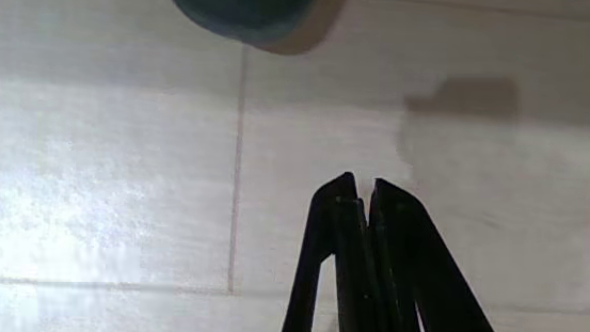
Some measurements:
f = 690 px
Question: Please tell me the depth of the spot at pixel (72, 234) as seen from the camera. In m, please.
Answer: About 0.432 m.

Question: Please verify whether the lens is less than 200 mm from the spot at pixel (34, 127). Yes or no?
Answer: no

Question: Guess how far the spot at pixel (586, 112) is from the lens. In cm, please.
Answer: 45.5 cm, roughly.

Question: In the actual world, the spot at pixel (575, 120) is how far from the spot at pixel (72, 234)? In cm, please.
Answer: Roughly 33.5 cm.

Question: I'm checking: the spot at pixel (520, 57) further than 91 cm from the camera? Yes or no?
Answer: no

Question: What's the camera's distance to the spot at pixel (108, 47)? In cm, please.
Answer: Looks like 43.7 cm.

